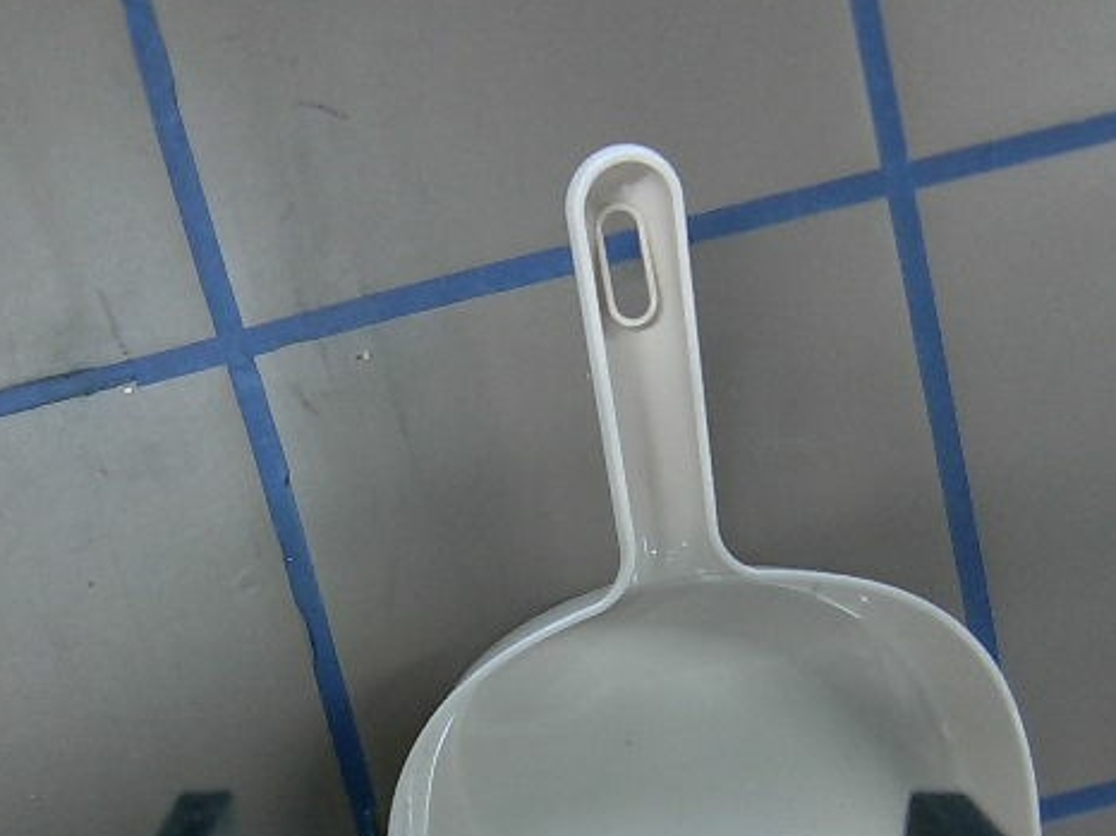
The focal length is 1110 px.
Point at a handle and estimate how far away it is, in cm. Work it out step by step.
Position in the image: (640, 324)
Opposite edges: (622, 147), (679, 575)
Size in pixels = √((679 − 622)² + (575 − 147)²) = 432 px
Physical size ≈ 15.2 cm
Depth = focal length × physical size / size in pixels = 1110 × 15.2 / 432 = 39.1 cm
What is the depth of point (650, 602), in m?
0.404
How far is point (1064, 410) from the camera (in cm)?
40.5
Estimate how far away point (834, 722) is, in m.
0.411
